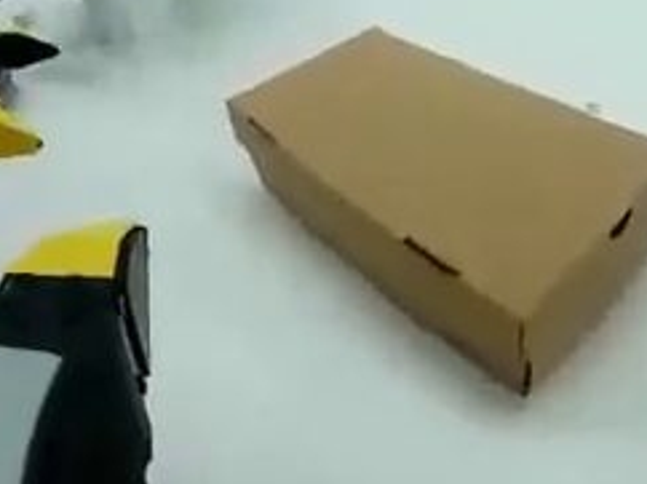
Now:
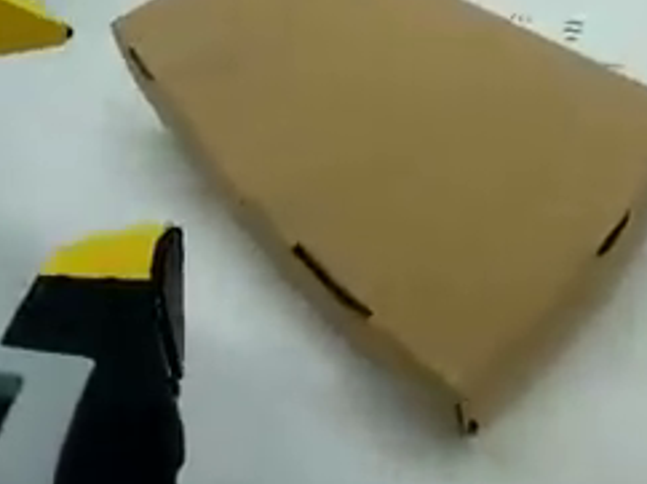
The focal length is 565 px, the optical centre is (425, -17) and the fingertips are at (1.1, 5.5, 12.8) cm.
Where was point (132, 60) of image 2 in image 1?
[249, 127]
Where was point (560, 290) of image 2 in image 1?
[584, 256]
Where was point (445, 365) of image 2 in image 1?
[508, 302]
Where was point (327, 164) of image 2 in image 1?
[418, 187]
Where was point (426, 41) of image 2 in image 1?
[482, 107]
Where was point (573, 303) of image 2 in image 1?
[603, 284]
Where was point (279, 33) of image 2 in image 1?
[371, 106]
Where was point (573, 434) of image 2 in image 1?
[606, 397]
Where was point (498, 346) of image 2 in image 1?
[544, 292]
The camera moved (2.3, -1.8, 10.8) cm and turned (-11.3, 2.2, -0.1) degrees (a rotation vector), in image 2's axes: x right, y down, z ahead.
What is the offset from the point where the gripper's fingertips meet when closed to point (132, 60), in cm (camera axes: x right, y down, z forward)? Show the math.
Same point in image 1: (249, 127)
Lens distortion: too large to triangulate
Estimated depth ≈ 29.3 cm
Right of the camera ≈ -17.0 cm
Down from the camera ≈ 4.5 cm
Offset = (right, down, depth) - fingertips = (-17.0, 4.5, 29.3) - (1.1, 5.5, 12.8) = (-18.1, -1.0, 16.5) cm
Between the fingers? no
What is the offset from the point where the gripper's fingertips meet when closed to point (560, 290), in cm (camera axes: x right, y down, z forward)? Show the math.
Same point in image 1: (584, 256)
Lens distortion: significant, but it mostly cancels in the depth
Corrected for the turn = (584, 256) rotated by (11.3, -2.2, 0.1) degrees = (550, 127)
Shift in y = 127 - 290 = -163 px
Pixels from centre = 127 - (-17) = 144 px
Depth = (focal length * move down - pixels from centre * move ahead) / shift = (565 * (-1.8) - 144 * 10.8) / (-163) = (-1017 - 1555.2) / (-163) = -2572.2 / (-163) = 15.8 cm
Right of the camera ≈ 4.3 cm
Down from the camera ≈ 9.8 cm
Offset = (right, down, depth) - fingertips = (4.3, 9.8, 15.8) - (1.1, 5.5, 12.8) = (3.2, 4.3, 3.0) cm
Between the fingers? no
